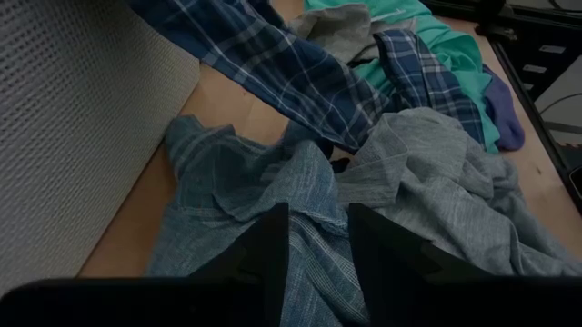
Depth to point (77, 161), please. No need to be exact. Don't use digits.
one hundred eighty-nine millimetres

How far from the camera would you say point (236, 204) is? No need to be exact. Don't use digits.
two hundred seven millimetres

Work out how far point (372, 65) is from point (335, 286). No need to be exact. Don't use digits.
two hundred eighty-two millimetres

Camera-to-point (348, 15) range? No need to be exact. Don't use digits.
three hundred fifty-four millimetres

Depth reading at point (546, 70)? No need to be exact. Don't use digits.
six hundred thirty-nine millimetres

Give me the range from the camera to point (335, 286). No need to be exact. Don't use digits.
one hundred thirty-six millimetres

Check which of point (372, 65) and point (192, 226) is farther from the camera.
point (372, 65)

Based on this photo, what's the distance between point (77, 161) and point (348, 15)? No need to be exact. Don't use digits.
three hundred nineteen millimetres

